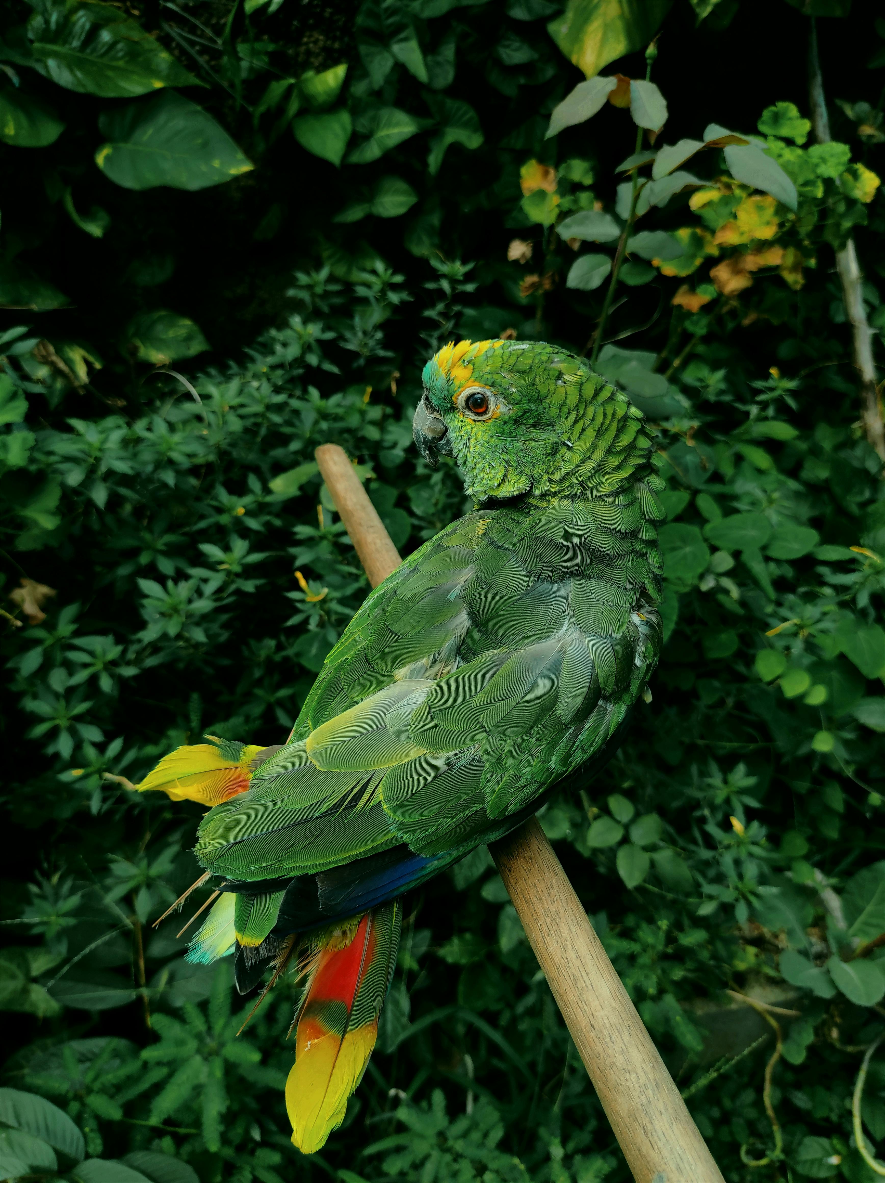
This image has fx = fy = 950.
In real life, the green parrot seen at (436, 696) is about 12.5 inches long.
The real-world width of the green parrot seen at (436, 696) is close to 4.3 inches.
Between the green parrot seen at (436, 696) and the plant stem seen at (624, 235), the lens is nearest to the green parrot.
